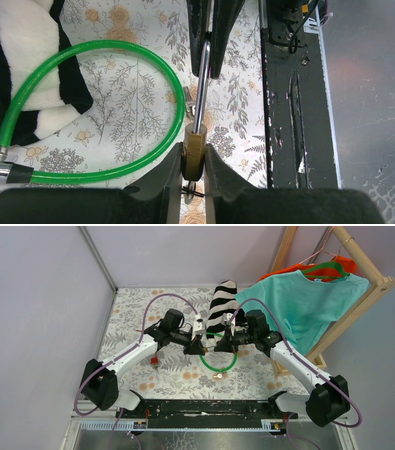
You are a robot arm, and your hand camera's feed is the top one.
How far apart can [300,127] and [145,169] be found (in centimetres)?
26.1

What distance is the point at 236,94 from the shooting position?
359 mm

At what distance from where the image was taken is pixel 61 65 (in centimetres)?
28.7

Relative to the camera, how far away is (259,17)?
41.3cm

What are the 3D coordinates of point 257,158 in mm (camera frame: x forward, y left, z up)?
(339, -94, -73)

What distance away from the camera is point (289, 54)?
402mm

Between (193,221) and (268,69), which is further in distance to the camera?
(268,69)

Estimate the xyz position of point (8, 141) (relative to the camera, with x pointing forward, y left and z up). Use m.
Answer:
(0.236, 0.205, -0.032)

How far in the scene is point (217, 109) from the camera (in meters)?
0.34

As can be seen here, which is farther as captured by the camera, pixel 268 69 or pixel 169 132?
pixel 268 69

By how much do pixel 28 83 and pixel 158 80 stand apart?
15.9 centimetres

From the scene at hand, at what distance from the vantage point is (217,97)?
0.35 m

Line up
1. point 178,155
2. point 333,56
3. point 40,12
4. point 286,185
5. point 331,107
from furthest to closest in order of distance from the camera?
point 333,56 > point 331,107 > point 286,185 > point 40,12 > point 178,155

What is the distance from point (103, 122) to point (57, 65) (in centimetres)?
9.2

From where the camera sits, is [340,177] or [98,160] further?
[340,177]

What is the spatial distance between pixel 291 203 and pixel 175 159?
3.19 inches

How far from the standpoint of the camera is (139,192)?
0.07m

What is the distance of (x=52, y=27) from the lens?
26.8 cm

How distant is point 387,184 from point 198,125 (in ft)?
1.46

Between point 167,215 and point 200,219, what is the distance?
26.4cm

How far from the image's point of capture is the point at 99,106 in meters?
0.30

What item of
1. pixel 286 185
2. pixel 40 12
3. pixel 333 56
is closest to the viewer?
pixel 40 12

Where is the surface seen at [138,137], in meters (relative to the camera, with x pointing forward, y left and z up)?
(0.306, 0.082, -0.036)
